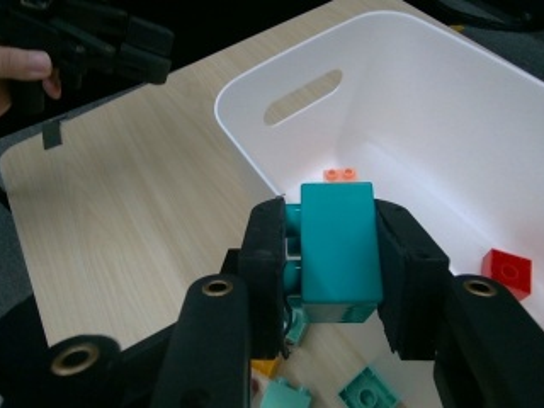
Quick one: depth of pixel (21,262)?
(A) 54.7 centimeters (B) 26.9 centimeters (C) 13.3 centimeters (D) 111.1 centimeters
(D)
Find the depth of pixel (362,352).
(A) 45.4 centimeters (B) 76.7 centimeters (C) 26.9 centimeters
(C)
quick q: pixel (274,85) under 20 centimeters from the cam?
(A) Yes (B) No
(B)
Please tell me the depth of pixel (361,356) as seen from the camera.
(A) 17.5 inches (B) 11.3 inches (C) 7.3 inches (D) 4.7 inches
(B)
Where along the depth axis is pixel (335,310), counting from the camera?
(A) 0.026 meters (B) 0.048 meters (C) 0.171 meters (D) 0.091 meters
(D)
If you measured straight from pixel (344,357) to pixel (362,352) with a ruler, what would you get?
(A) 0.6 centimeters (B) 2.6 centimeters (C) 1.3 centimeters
(B)
